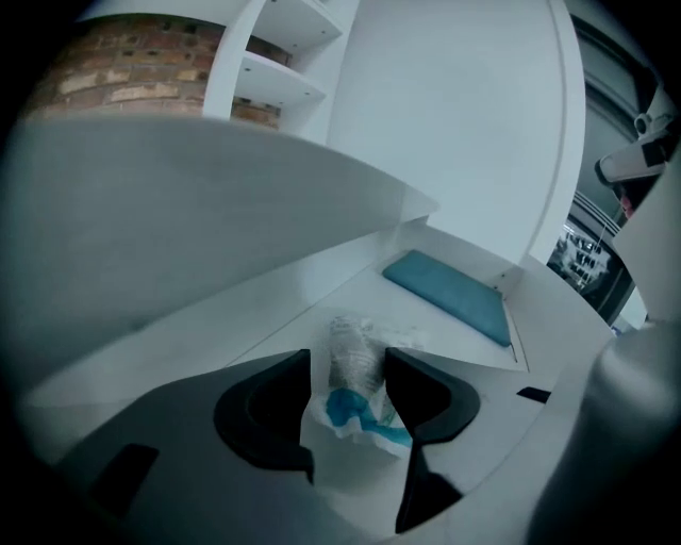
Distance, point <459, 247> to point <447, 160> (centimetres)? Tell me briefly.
The segment joining point <459, 247> and point <447, 160> has a length of 43.3 cm.
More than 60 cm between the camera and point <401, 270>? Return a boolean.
false
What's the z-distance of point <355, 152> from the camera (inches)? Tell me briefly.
From the lens, point <355, 152> is about 25.6 in away.
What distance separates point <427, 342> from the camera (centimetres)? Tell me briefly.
From where the picture was taken, point <427, 342> is about 16.2 cm away.
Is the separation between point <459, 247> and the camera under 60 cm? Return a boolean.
true
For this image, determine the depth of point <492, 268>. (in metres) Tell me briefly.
Point <492, 268> lies at roughly 0.262 m from the camera.
